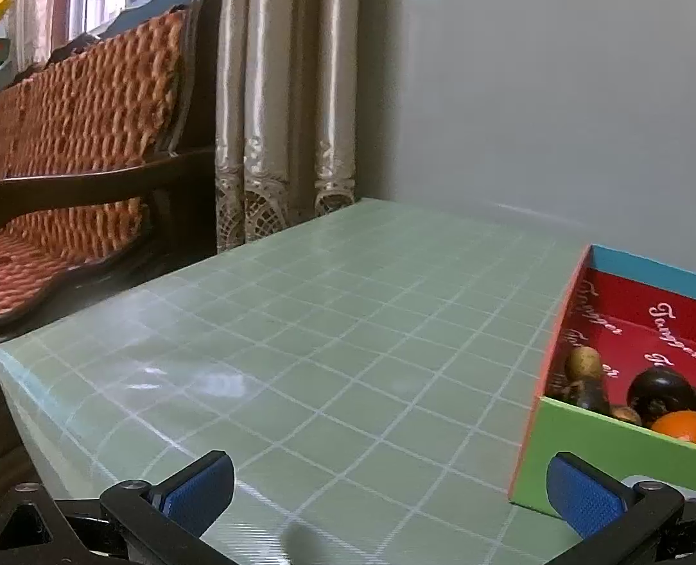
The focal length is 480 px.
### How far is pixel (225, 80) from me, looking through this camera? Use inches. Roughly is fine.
25 inches

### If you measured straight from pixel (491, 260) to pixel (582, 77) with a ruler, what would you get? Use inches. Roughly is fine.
12 inches

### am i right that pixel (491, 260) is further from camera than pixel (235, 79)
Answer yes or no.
no

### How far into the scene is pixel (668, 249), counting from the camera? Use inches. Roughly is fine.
20 inches

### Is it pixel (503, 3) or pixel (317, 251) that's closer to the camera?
pixel (317, 251)

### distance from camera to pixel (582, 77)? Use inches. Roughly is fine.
20 inches

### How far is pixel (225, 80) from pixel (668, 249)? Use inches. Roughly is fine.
25 inches

